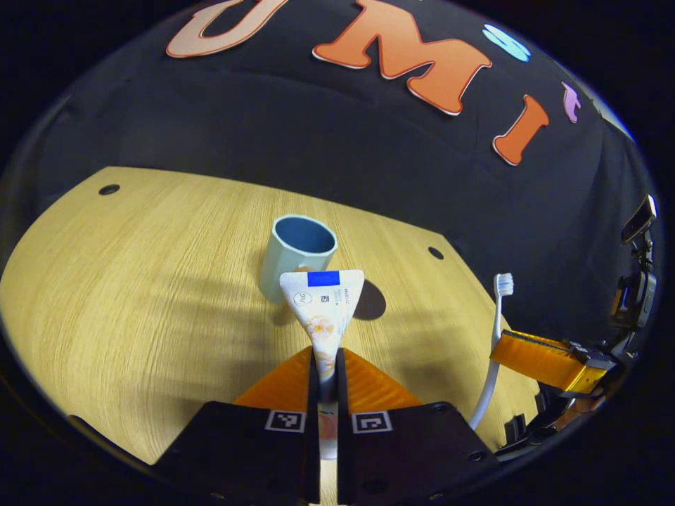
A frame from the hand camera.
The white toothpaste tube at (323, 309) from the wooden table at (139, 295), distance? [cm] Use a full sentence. The segment joining the white toothpaste tube at (323, 309) and the wooden table at (139, 295) has a length of 25 cm.
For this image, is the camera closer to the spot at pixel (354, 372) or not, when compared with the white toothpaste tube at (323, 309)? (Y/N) Y.
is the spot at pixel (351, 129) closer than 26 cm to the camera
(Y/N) N.
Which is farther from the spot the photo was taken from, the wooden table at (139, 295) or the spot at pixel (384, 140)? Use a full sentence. Measured from the camera, the farther of the wooden table at (139, 295) and the spot at pixel (384, 140) is the spot at pixel (384, 140).
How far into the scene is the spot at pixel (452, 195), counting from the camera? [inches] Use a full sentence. The spot at pixel (452, 195) is at a depth of 23 in.
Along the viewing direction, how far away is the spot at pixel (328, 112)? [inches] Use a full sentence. The camera is separated from the spot at pixel (328, 112) by 15 in.
